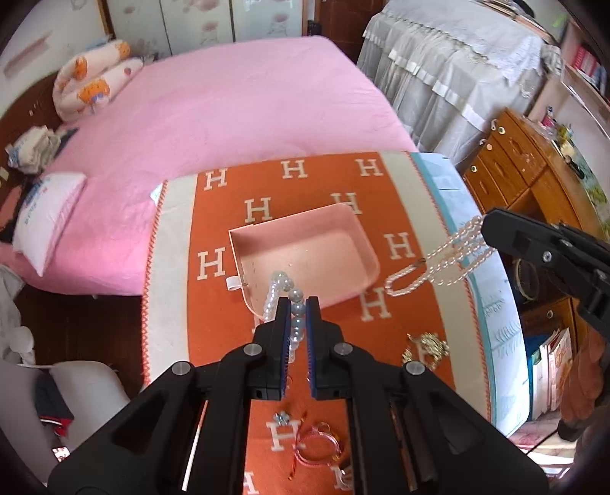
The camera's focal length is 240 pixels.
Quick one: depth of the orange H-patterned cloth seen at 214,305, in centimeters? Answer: 31.1 centimeters
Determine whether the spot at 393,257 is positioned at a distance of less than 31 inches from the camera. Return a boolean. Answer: true
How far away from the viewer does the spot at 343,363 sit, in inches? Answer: 2.8 inches
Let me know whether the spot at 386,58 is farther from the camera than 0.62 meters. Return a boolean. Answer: true
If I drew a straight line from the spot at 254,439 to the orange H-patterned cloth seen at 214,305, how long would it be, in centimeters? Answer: 20.2 centimeters
